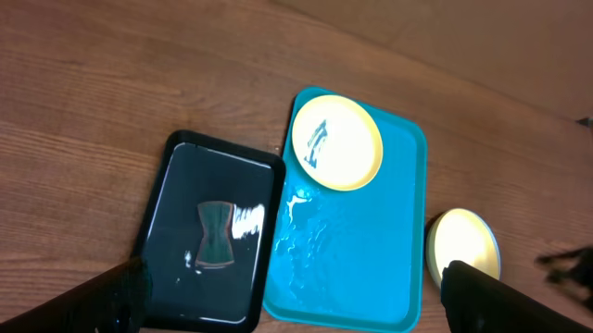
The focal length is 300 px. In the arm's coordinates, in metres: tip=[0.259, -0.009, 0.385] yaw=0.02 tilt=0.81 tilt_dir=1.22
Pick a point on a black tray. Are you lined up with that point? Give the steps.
Black tray: pixel (217, 175)
Spot straight below the gripper: (201, 258)
Error right in the picture ≈ 0.013 m
Error up in the picture ≈ 0.128 m
Picture right, in the arm's axes = (cos(yaw), sin(yaw)) = (cos(0.02), sin(0.02)) = (1.000, 0.020)
Picture up, in the arm's axes = (-sin(yaw), cos(yaw)) = (-0.020, 1.000)
Move = error right × picture right + error up × picture up = 0.013 × (1.000, 0.020) + 0.128 × (-0.020, 1.000) = (0.010, 0.128) m
Target = tip + move = (0.259, -0.009) + (0.010, 0.128) = (0.269, 0.119) m
Distance to move = √(0.010² + 0.128²) = 0.128 m
Lined up (within 0.02 m)? 0.128 ≥ 0.02, so no
